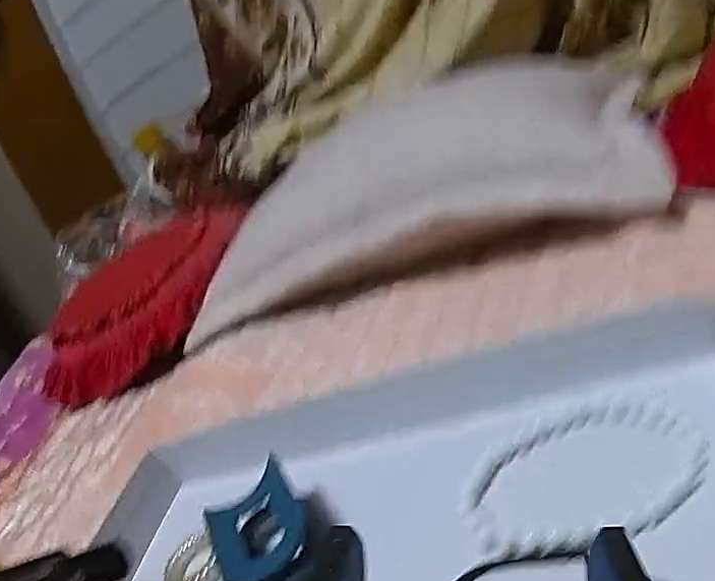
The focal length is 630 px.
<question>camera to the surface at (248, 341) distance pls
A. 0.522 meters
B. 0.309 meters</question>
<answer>A</answer>
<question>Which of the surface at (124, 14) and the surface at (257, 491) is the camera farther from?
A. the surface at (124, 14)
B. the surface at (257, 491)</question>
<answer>A</answer>
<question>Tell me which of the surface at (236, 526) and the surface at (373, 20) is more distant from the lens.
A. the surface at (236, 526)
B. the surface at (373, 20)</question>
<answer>B</answer>
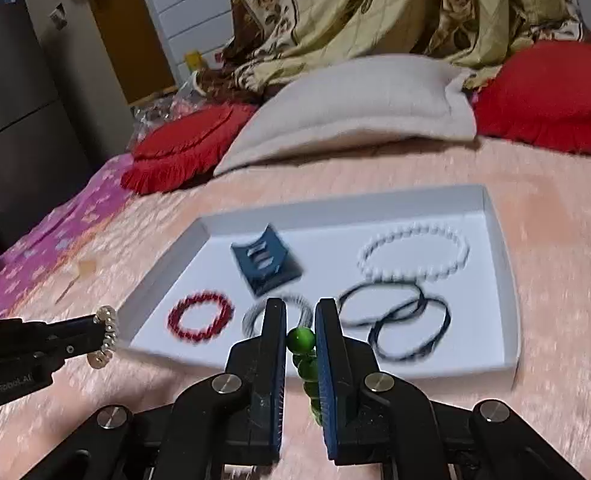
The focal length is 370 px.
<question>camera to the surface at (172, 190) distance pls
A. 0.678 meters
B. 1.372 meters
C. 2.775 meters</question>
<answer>A</answer>
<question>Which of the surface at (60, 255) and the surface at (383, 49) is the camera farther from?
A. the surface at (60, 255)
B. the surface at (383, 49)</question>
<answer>B</answer>
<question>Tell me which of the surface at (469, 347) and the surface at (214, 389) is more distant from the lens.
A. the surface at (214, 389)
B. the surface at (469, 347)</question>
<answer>B</answer>
